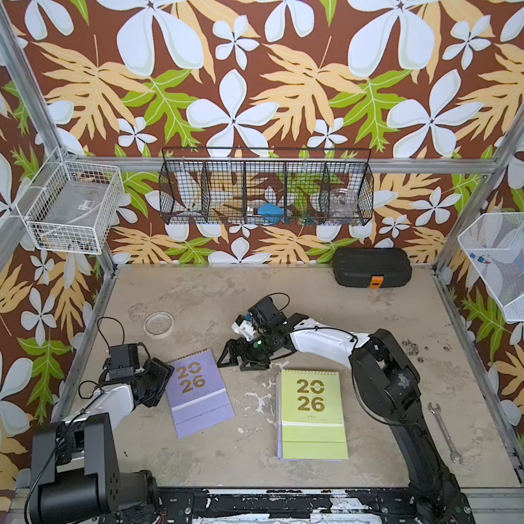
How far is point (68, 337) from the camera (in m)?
1.013
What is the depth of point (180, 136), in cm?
90.6
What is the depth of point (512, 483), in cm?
80.2
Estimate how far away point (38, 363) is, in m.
0.870
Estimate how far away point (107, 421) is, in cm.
47.2
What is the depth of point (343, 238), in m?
1.190
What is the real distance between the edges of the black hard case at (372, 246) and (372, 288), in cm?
16.8
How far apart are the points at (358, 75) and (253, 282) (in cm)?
65.9
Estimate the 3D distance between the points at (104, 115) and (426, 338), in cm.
108.8
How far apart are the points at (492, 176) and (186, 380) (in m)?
1.028
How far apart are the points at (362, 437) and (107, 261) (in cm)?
100.0
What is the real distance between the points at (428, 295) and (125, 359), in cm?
97.4
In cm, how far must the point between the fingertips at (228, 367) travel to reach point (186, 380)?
12.1
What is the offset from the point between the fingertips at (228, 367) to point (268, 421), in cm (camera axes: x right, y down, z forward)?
10.8, 12.7, -5.7
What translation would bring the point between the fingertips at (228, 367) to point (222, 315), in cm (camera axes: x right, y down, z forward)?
-3.2, -13.8, 16.2
